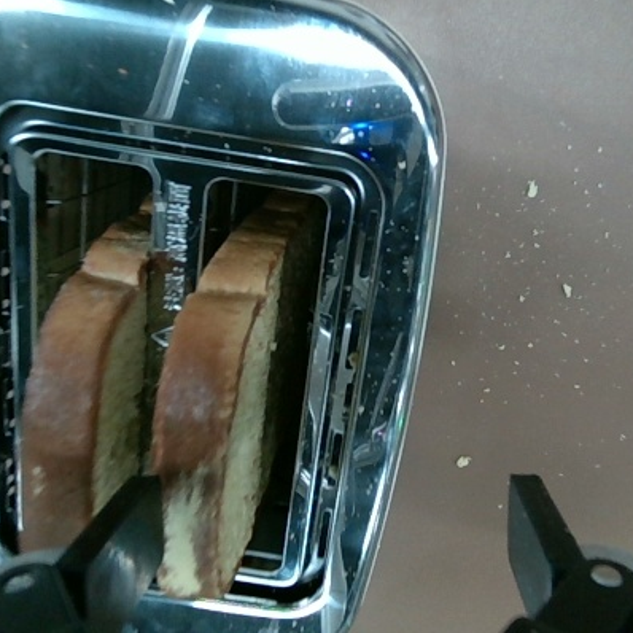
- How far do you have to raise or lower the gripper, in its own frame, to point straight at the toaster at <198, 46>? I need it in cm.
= up 11.9
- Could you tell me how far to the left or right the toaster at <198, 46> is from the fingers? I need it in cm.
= left 3.8
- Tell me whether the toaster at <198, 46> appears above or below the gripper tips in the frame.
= above
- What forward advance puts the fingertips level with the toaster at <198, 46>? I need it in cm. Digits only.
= 1.2
